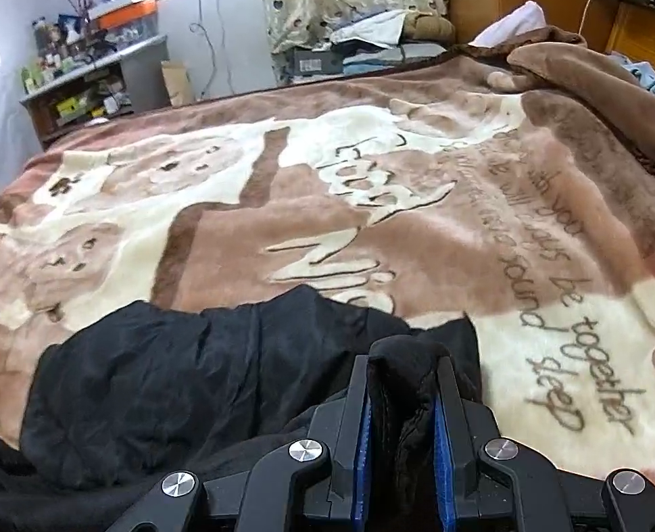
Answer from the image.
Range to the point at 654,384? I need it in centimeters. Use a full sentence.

From where the picture was taken, the point at 654,384 is about 31.6 centimeters away.

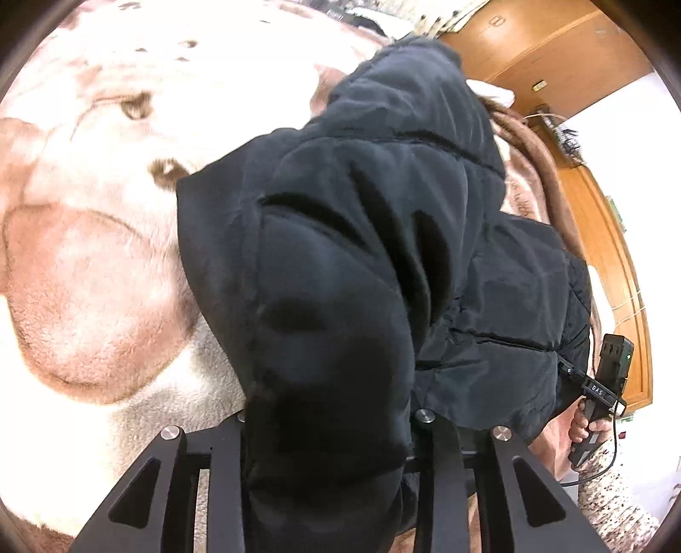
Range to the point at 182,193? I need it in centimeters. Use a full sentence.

From where the picture was taken, the point at 182,193 is about 9.5 centimeters away.

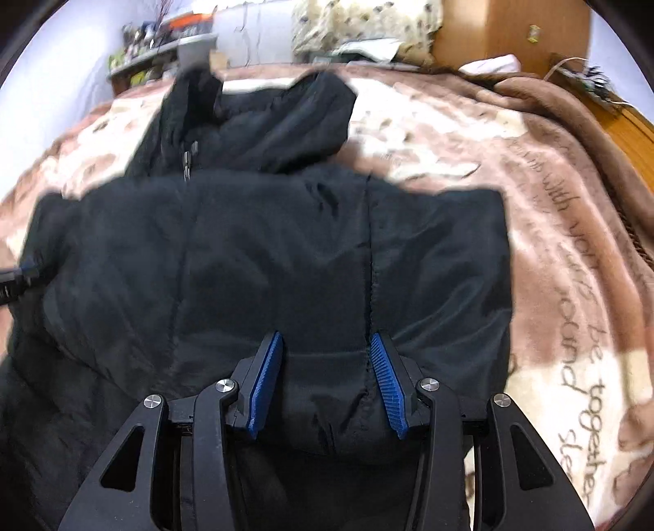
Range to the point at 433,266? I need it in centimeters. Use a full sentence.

From where the picture was taken, the point at 433,266 is about 13.6 centimeters away.

